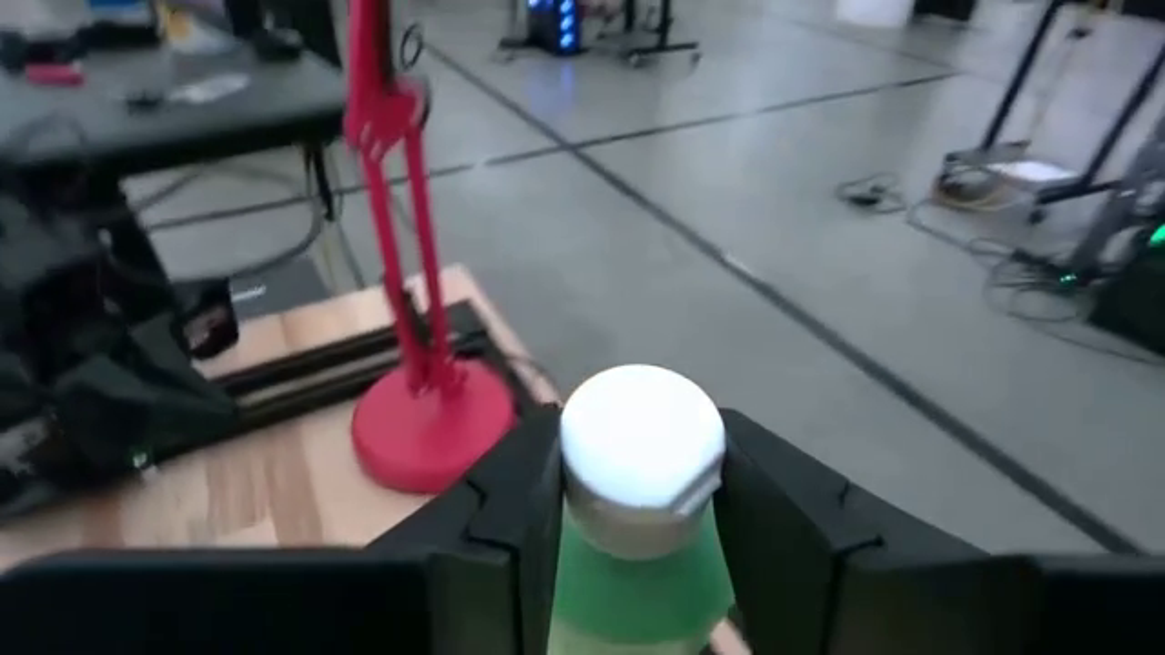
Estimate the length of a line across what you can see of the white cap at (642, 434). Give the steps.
Physical size ≈ 3.2 cm
Opposite edges: (642, 366), (642, 557)
Size in the image = 557 - 366 = 191 px
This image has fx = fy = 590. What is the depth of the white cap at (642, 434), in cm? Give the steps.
Distance = focal length · physical size / size in the image = 590 · 3.2 / 191 = 9.9 cm
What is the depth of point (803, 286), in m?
2.36
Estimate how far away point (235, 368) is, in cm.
62.3
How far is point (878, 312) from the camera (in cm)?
224.3
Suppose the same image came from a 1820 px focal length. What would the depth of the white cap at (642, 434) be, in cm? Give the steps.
Distance = focal length · physical size / size in the image = 1820 · 3.2 / 191 = 30.5 cm
